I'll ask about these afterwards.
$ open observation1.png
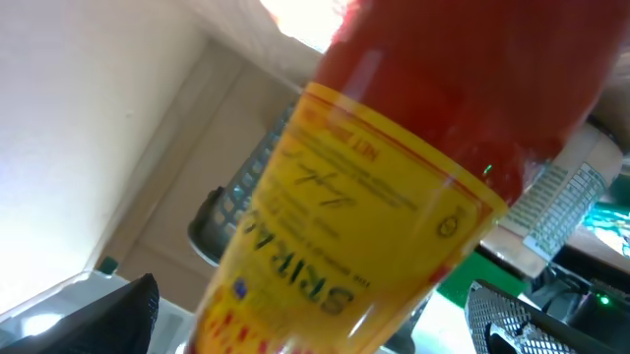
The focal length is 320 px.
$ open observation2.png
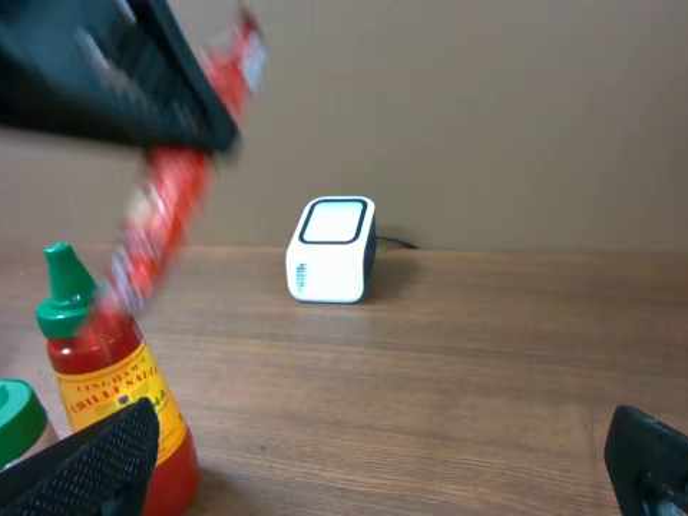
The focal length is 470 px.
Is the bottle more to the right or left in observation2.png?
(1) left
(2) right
(1) left
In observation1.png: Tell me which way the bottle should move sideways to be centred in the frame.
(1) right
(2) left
(2) left
